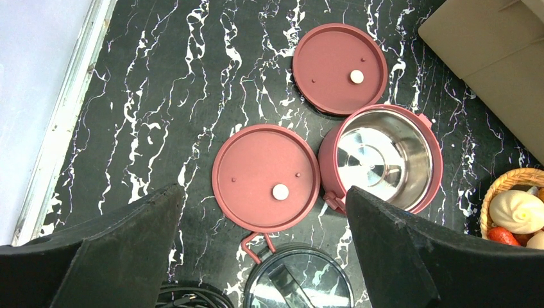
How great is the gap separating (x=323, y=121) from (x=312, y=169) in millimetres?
74

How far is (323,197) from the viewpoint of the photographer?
0.39 meters

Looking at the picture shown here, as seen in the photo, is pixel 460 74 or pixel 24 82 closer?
pixel 24 82

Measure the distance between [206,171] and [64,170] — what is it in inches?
7.01

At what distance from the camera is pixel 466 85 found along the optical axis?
17.70 inches

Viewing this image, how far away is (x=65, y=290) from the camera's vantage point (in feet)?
0.21

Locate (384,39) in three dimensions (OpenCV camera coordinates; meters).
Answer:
(0.189, -0.188, 0.442)

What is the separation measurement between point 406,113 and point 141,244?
35.2 centimetres

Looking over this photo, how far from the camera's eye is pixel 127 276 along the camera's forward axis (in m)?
0.09

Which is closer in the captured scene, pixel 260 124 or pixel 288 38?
pixel 260 124

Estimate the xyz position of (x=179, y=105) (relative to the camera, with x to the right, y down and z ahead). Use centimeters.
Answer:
(-12.0, -7.0, 38.0)

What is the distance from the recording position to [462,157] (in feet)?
1.41

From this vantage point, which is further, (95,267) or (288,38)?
(288,38)

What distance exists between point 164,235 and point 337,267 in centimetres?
30.7

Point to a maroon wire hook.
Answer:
(249, 252)

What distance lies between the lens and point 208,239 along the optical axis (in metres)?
0.36

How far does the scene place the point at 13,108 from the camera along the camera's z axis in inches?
12.21

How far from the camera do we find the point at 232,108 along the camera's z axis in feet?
1.28
